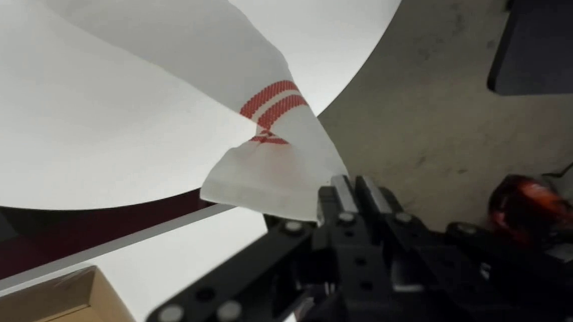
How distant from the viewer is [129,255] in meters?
0.552

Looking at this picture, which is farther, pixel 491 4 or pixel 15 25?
pixel 491 4

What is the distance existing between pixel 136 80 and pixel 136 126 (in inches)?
2.39

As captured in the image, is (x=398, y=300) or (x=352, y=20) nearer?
(x=398, y=300)

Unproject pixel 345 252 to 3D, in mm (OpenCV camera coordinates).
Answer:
(17, 26, 104)

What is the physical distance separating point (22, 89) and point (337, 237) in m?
0.480

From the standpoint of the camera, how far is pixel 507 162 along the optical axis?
5.720ft

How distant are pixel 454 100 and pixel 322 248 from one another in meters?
1.538

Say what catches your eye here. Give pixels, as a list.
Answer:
- towel [213, 50]

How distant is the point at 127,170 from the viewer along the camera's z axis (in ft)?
1.657

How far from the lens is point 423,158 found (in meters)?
1.585

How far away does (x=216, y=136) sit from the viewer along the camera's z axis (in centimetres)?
53.2

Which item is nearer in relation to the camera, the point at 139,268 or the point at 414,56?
the point at 139,268

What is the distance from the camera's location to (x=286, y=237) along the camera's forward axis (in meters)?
0.117

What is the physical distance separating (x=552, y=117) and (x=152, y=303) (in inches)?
73.00

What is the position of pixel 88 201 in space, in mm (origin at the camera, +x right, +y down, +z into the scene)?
(-275, 56, 510)

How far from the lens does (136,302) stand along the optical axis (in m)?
0.596

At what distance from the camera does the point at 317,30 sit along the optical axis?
510 mm
